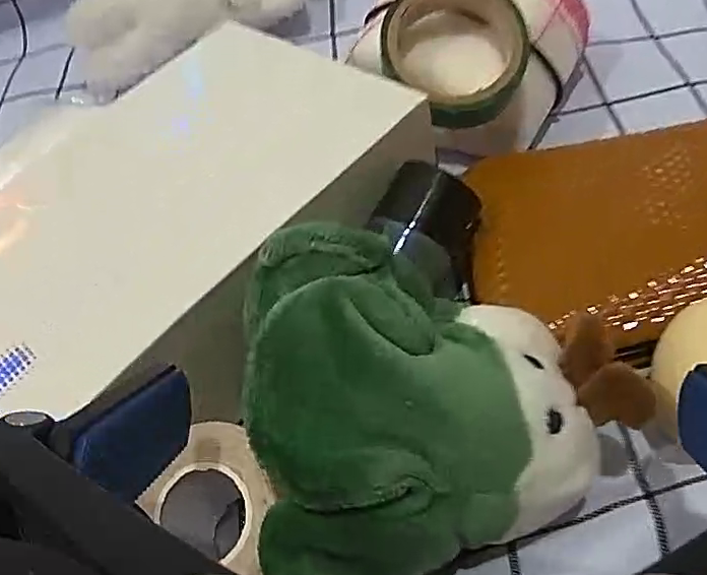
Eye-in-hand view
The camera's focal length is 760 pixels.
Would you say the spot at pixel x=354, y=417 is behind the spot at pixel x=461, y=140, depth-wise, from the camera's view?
No
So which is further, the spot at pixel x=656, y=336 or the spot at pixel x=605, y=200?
I think the spot at pixel x=605, y=200.
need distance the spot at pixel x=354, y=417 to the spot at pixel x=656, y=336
I get 0.090m.
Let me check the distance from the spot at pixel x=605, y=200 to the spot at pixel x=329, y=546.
Estimated: 0.131m.
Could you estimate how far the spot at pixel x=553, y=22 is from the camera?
0.252m from the camera.
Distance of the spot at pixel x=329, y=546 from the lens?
It's 0.148m away.
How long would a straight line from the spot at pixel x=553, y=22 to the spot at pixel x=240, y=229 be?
Roughly 0.140m in a straight line.
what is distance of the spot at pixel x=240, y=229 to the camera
About 0.193m.
